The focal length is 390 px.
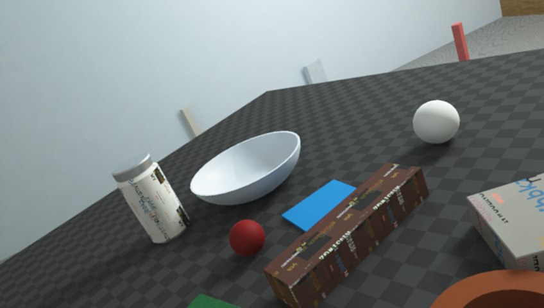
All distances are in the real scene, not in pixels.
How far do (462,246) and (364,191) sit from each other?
4.29 inches

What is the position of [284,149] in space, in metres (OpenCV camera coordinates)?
(0.021, -0.008, 0.656)

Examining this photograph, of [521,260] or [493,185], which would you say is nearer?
[521,260]

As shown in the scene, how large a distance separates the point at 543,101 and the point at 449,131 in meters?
0.138

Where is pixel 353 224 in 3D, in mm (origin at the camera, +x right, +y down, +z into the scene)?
(79, 68, 372)

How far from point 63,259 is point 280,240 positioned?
0.445 metres

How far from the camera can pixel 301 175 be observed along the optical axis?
598mm

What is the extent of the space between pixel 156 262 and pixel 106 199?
16.62 inches

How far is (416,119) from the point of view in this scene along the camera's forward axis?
504mm

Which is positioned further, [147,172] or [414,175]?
[147,172]

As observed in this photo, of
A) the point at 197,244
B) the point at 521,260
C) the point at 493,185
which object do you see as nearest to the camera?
the point at 521,260

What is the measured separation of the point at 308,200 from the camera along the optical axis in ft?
1.683

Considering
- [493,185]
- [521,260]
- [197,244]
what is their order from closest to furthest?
[521,260]
[493,185]
[197,244]

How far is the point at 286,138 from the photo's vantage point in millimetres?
653

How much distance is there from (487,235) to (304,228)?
0.646ft

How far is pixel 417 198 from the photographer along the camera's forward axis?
416 mm

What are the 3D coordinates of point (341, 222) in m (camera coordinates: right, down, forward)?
(0.069, 0.068, 0.382)

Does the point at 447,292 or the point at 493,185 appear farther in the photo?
the point at 493,185

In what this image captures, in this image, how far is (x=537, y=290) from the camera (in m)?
0.253

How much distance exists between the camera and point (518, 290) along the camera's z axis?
0.259 metres

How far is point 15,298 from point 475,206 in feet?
2.238

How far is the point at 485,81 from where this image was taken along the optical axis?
0.628m

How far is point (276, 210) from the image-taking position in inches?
20.93
